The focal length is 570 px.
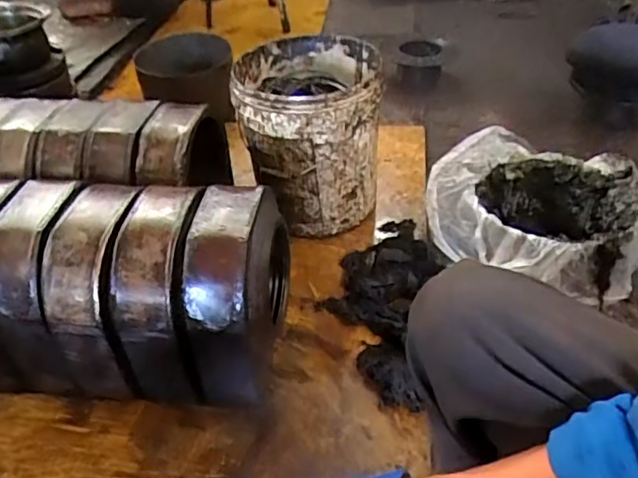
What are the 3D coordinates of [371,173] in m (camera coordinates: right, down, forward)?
(0.132, -0.165, 1.430)

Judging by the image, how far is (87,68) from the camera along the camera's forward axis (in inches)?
101.79

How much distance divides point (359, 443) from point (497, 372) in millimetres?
515

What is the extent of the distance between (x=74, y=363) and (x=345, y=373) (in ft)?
1.531

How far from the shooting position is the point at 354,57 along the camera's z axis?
5.779 feet

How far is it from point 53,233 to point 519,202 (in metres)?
0.960

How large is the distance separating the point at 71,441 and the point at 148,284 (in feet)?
1.105

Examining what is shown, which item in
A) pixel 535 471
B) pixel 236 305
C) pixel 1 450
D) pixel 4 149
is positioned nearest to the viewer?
pixel 535 471

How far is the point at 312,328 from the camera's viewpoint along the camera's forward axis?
3.660 feet

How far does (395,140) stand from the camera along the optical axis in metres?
1.931

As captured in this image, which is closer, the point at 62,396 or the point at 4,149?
the point at 62,396

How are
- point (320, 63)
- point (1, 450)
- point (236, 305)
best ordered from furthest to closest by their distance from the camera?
point (320, 63), point (1, 450), point (236, 305)

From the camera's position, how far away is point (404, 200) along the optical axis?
1.545 metres

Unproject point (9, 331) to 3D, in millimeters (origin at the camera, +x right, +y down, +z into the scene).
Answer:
(-499, 148, 911)

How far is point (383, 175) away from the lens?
1.651 meters

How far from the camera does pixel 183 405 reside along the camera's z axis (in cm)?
97.2

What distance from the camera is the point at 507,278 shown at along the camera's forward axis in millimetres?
499

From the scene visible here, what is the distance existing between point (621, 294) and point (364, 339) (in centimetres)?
49.0

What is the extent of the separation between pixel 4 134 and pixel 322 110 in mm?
679

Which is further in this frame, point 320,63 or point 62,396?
point 320,63

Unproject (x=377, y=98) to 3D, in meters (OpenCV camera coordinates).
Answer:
(0.140, -0.335, 1.352)

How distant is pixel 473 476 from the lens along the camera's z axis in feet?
1.456

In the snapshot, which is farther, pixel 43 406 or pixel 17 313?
pixel 43 406
